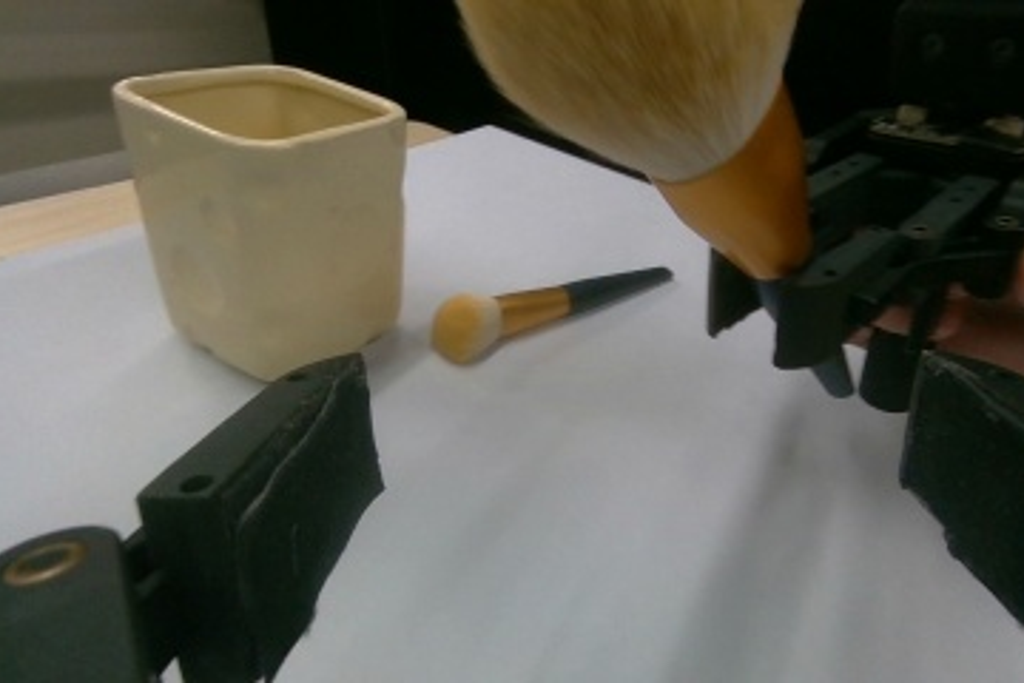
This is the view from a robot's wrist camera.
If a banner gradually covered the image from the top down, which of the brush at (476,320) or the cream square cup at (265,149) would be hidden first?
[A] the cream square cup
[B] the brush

A

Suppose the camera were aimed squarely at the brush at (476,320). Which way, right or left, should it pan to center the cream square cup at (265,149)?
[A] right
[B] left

B

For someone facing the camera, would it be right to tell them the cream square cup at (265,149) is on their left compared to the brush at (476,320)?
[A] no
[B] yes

A

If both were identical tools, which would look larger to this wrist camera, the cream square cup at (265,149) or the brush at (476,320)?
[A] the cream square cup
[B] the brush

A

